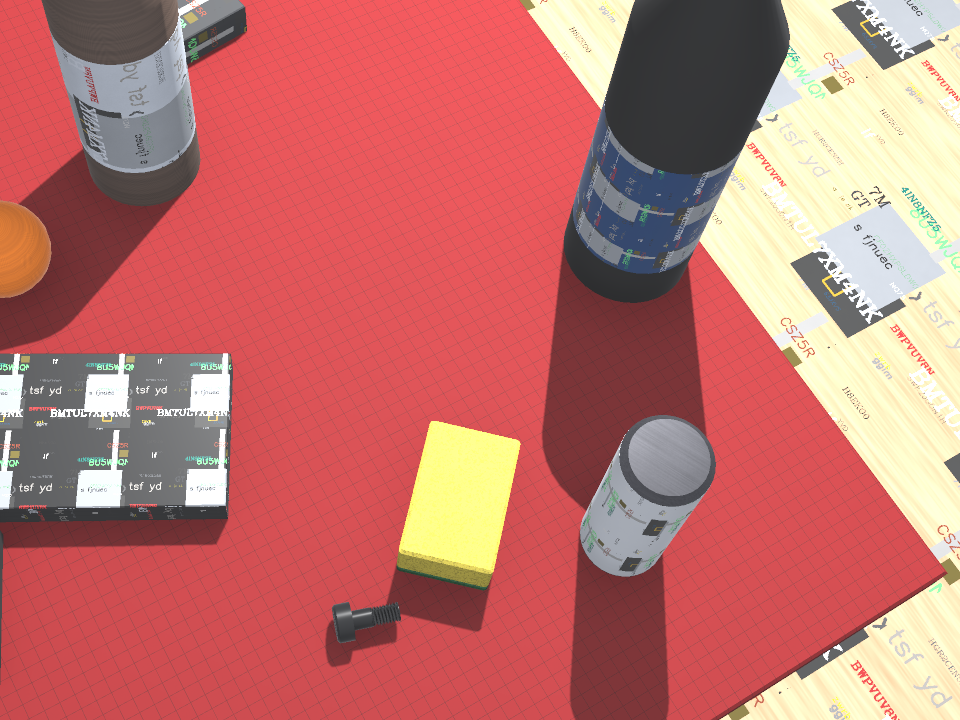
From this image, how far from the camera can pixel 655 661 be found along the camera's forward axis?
80.0cm

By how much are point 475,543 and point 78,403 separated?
257 millimetres

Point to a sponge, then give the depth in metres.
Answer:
(458, 506), 0.793 metres

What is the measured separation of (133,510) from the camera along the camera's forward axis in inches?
31.09

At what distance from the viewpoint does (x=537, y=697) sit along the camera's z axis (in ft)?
2.569

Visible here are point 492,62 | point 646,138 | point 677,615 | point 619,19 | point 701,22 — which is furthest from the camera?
point 619,19

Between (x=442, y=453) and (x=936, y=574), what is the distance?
32.5 cm

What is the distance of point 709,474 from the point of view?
712mm

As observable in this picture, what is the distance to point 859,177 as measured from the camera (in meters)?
1.736

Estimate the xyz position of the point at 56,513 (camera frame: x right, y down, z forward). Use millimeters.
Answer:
(-251, 91, 787)

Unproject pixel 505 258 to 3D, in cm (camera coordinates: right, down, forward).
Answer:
(1.8, -7.0, 91.5)

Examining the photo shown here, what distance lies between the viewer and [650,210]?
0.808 metres

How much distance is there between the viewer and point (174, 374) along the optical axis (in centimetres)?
82.5

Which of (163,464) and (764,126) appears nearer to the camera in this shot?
(163,464)

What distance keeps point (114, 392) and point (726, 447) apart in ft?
1.284

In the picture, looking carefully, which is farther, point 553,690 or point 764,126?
point 764,126

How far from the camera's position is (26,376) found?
32.05 inches

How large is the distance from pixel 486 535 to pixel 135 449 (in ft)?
0.715
